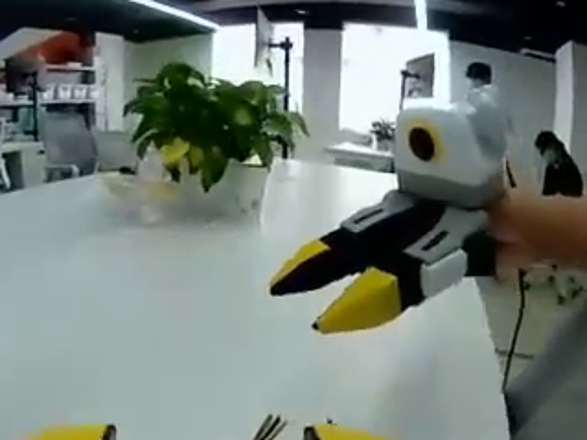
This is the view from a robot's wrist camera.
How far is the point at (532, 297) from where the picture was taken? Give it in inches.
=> approx. 108 in
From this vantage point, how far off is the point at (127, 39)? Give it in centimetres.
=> approx. 644 cm
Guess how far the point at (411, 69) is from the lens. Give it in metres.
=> approx. 3.03 m
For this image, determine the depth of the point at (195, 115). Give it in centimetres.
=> approx. 74 cm
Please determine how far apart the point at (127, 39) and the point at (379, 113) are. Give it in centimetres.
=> approx. 484 cm
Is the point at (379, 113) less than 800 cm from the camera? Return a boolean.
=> true
